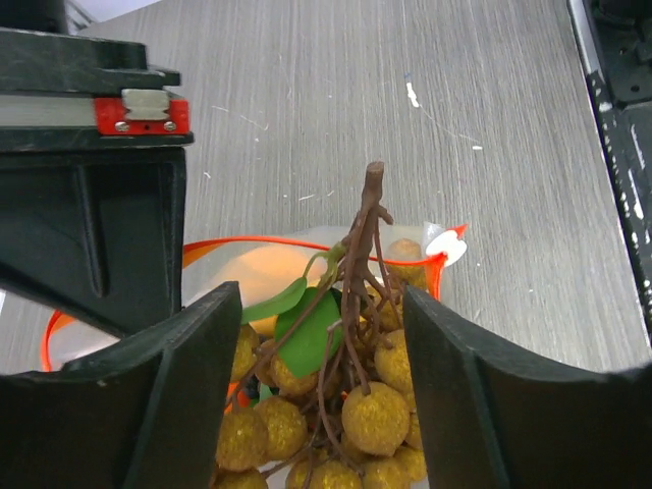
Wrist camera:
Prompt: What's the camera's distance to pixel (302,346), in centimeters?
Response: I'd say 15.8 cm.

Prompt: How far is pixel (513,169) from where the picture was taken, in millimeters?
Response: 348 mm, roughly.

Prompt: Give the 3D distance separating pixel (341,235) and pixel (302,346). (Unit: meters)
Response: It comes to 0.233 m.

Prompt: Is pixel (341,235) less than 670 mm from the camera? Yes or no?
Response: Yes

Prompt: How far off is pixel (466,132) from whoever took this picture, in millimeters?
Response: Maybe 374 mm.

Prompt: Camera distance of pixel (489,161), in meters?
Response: 0.358 m.

